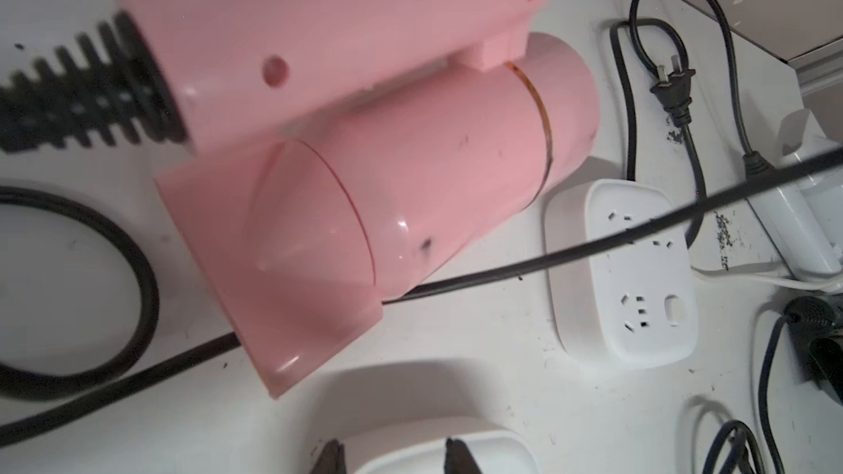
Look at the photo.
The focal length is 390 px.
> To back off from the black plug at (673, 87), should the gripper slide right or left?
Left.
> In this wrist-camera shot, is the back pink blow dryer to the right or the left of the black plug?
Left.
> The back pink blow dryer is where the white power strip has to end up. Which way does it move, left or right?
Left.
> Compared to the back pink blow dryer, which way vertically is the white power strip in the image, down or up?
Down.
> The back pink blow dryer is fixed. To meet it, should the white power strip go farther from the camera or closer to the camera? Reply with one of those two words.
Closer.
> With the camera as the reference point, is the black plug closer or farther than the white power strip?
Farther.
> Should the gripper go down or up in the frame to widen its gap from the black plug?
Down.
